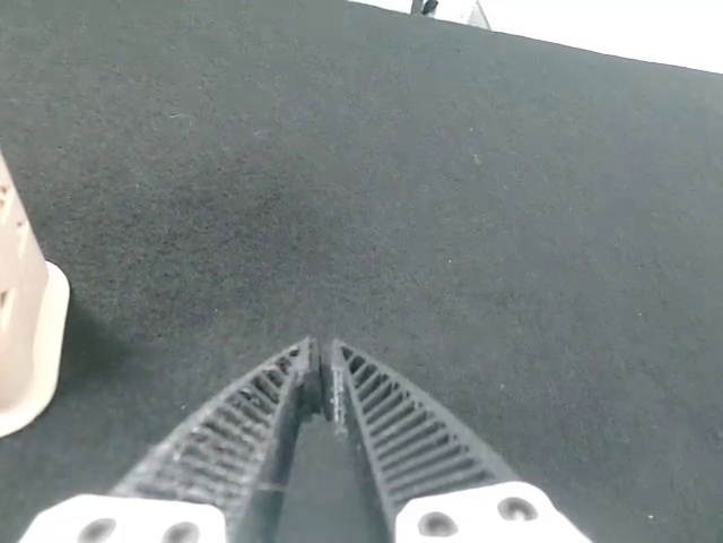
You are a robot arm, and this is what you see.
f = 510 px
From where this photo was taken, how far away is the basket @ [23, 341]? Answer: About 18.7 cm
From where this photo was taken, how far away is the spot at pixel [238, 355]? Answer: About 22.1 cm
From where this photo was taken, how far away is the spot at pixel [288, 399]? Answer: About 11.2 cm
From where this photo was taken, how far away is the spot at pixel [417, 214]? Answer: About 28.8 cm
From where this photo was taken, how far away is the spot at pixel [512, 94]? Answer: About 37.8 cm
